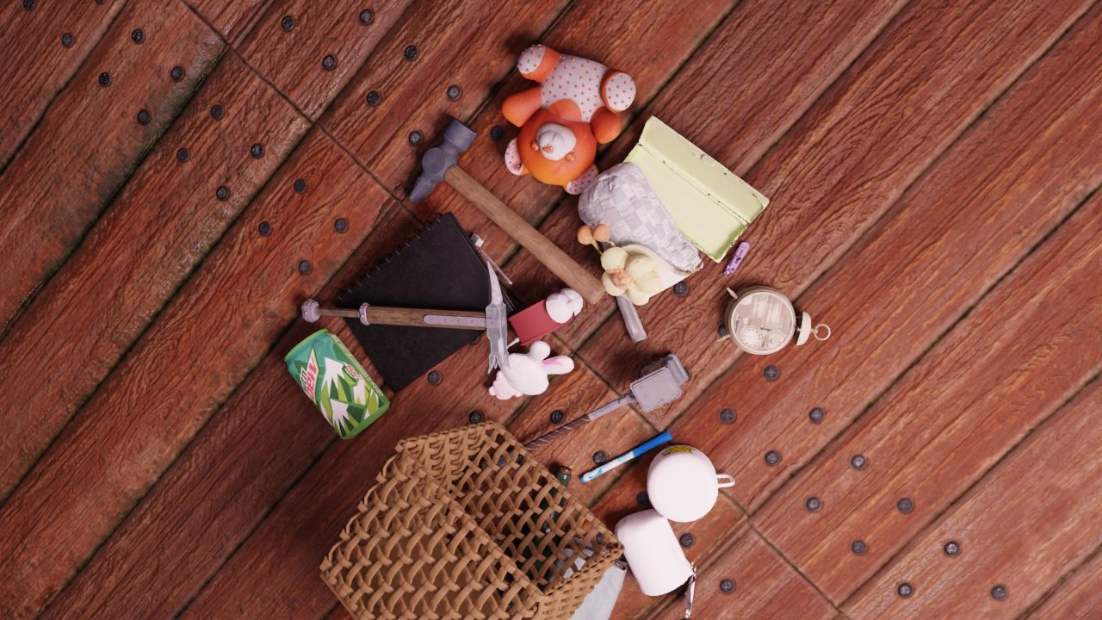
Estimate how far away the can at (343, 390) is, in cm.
111.9
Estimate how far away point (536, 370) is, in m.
1.076
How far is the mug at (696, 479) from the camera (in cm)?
106.4
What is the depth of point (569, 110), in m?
0.994
